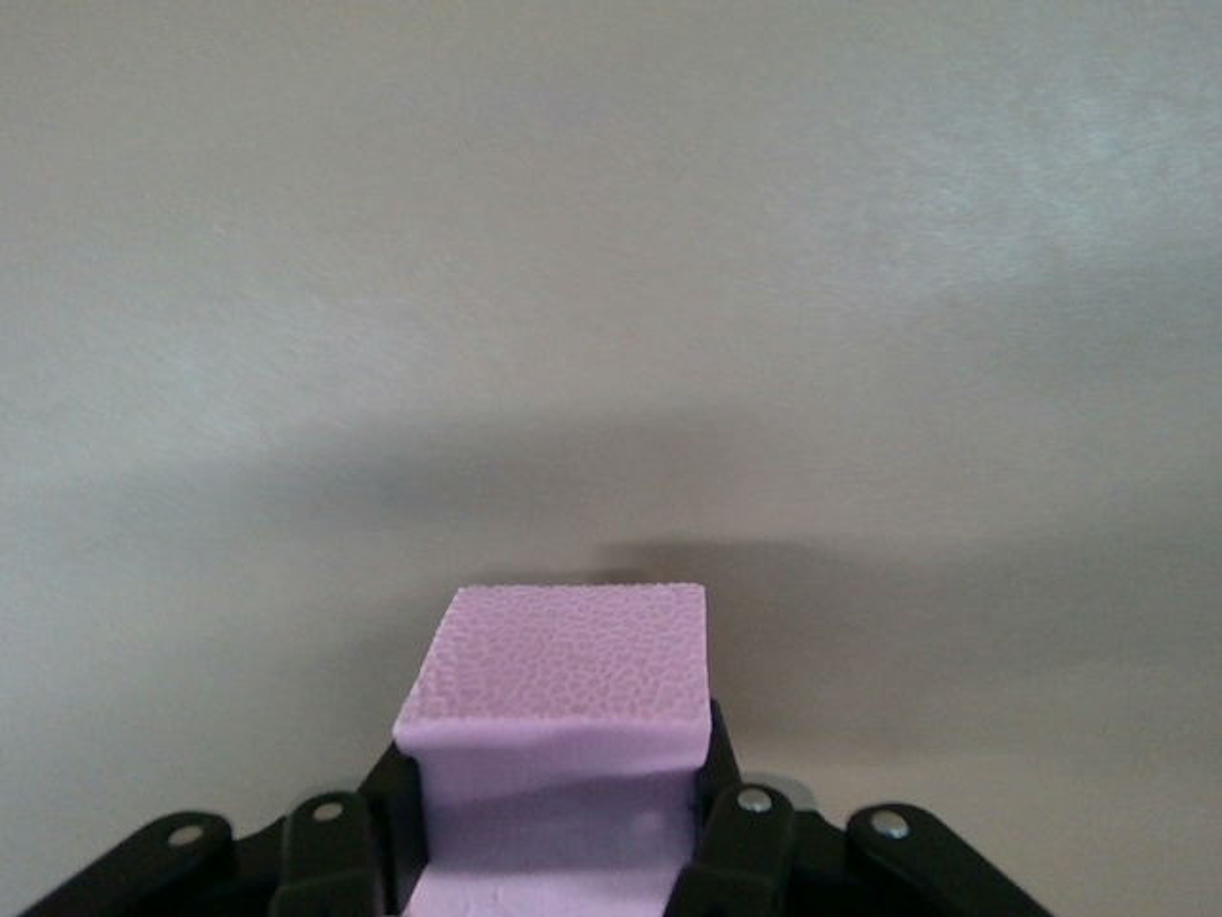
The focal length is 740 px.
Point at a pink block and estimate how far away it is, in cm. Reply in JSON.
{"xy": [554, 721], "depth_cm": 12.7}
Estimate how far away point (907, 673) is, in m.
0.217
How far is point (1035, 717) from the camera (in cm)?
21.4
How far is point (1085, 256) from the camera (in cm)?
19.2
